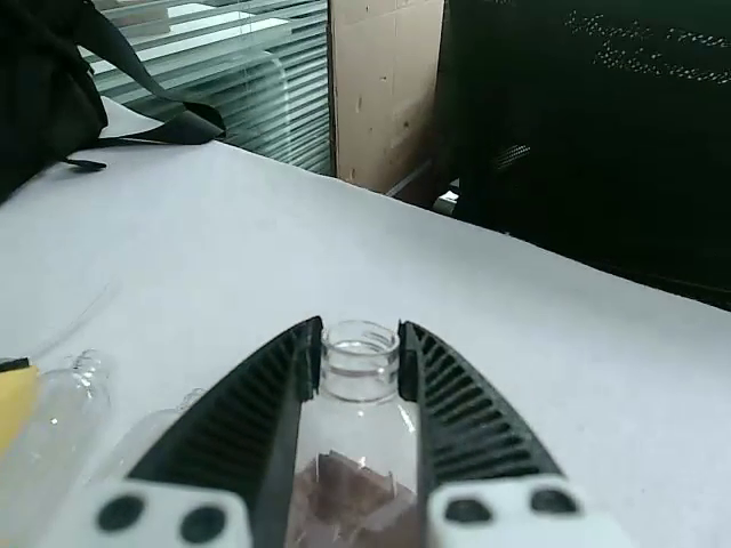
Which is closer: the surface at (x=97, y=499), the surface at (x=271, y=296)? Use a full sentence.
Of the surface at (x=97, y=499) and the surface at (x=271, y=296), the shallower in depth is the surface at (x=97, y=499).
The surface at (x=177, y=444) — depth, in inches? Use a full sentence.
From the viewpoint of this photo, the surface at (x=177, y=444) is 3.5 inches away.
how far is the surface at (x=67, y=209) from the surface at (x=97, y=499) in real life
Use inches. Use a full sentence.
The distance of the surface at (x=97, y=499) from the surface at (x=67, y=209) is about 17.3 inches.
